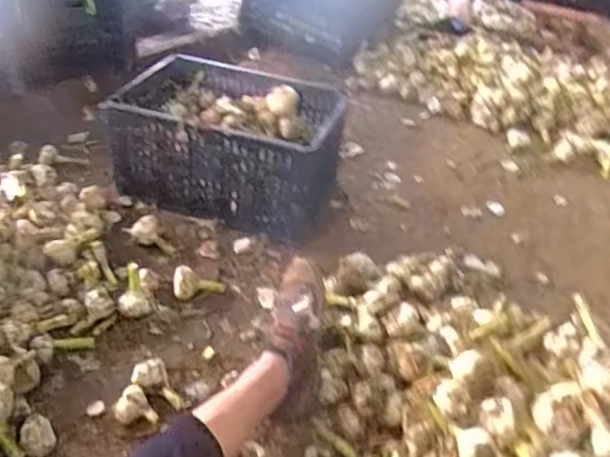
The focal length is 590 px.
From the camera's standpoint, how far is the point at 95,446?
80.8cm

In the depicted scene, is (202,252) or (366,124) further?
(366,124)

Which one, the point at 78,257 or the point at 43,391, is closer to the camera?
the point at 43,391

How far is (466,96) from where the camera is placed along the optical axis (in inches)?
73.69

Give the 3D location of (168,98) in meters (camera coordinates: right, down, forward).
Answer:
(-0.324, -0.308, 1.358)

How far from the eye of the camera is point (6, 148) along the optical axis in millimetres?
1311

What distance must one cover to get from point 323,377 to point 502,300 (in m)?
0.371

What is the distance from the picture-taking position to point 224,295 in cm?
107.7

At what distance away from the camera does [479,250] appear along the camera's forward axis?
1338 millimetres

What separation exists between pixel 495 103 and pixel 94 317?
1.363m

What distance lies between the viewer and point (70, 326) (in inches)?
37.35

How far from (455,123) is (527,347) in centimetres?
91.2

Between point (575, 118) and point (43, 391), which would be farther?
point (575, 118)

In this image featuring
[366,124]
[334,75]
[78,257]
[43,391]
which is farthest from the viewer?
[334,75]

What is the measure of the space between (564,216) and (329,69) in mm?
932

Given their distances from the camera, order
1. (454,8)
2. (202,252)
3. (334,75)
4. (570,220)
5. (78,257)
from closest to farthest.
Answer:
(78,257), (202,252), (570,220), (334,75), (454,8)

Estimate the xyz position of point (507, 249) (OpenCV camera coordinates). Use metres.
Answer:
(0.445, 0.045, 1.352)

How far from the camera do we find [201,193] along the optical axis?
1249 millimetres

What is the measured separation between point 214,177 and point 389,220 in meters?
0.424

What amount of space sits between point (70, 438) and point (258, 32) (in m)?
1.623

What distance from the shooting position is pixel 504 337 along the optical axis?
40.46 inches

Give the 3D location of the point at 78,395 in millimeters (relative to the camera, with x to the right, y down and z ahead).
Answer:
(-339, 251, 864)

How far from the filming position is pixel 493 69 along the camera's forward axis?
1.896m
